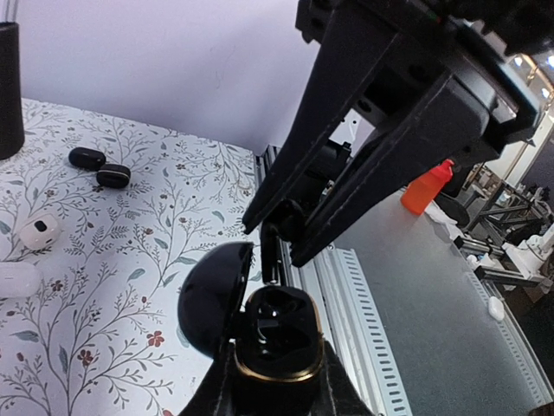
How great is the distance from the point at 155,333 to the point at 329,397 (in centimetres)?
25.1

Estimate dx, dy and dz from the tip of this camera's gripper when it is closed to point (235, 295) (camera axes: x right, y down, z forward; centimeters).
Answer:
(-1.2, -2.5, -1.0)

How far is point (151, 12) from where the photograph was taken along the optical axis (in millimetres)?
494

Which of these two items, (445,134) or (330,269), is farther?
(330,269)

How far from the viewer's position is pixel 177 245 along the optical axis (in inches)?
14.37

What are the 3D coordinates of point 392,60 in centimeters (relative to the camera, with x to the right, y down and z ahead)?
(3.9, -4.8, 8.5)

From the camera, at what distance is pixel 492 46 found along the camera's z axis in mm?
72

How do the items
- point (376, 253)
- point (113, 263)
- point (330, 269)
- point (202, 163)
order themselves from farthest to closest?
point (202, 163)
point (376, 253)
point (330, 269)
point (113, 263)

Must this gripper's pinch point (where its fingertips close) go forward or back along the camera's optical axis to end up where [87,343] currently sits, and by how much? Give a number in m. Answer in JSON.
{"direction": "forward", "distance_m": 0.126}

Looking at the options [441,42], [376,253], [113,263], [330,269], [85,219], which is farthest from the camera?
[376,253]

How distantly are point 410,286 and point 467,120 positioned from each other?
46.5 cm

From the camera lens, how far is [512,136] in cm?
8.4

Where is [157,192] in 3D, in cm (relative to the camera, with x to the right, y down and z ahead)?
(-18.1, -1.7, 43.2)

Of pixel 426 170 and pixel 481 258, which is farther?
pixel 481 258

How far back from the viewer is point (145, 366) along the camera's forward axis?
22.9 centimetres

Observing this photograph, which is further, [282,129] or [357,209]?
[282,129]

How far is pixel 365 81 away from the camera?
0.255ft

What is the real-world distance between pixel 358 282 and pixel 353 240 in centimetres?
10.4

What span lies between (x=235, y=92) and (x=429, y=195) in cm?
54.4

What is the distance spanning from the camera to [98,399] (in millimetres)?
183

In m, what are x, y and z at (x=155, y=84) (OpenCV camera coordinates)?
(-0.267, -0.268, 0.591)

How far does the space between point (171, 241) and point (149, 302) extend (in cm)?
10.0

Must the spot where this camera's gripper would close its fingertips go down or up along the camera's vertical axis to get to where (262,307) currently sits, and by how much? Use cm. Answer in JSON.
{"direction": "up", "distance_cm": 1.9}

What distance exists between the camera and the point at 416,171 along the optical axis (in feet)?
0.26

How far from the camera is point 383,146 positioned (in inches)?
3.19

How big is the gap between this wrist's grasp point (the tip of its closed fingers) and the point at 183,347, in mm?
210

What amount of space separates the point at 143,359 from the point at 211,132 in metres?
0.54
